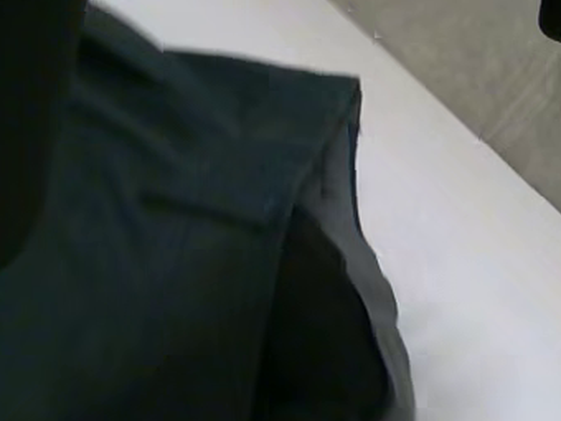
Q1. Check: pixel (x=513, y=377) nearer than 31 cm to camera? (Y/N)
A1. N

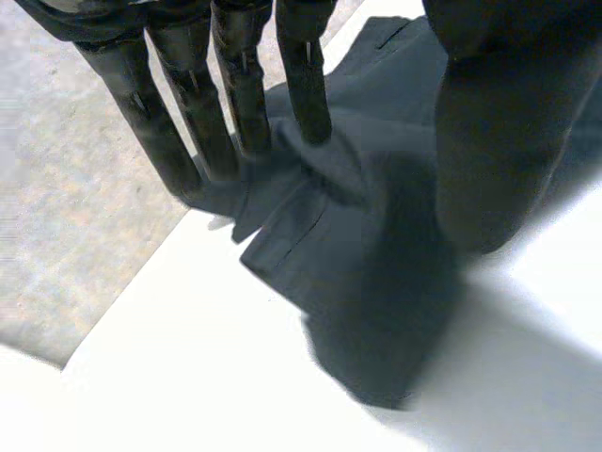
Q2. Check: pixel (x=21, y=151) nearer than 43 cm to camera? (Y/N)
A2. N

